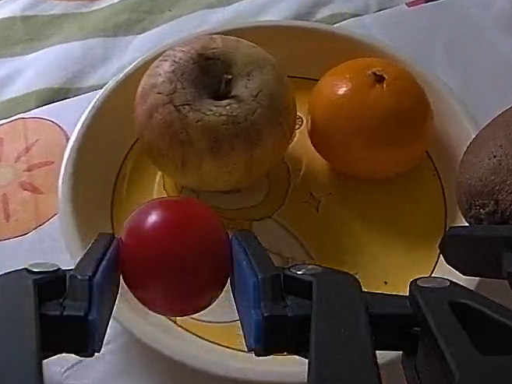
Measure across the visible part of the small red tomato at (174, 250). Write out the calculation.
True size ≈ 3.1 cm
Opposite edges: (174, 198), (174, 316)
Size in pixels = 316 - 198 = 118 px
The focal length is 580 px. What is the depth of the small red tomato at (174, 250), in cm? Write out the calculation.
Depth = focal length · true size / size in pixels = 580 · 3.1 / 118 = 15.2 cm
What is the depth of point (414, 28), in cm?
36.2
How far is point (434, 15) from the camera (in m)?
0.369
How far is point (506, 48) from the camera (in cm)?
33.5
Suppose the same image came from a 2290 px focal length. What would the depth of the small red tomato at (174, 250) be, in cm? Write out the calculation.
Depth = focal length · true size / size in pixels = 2290 · 3.1 / 118 = 60.2 cm
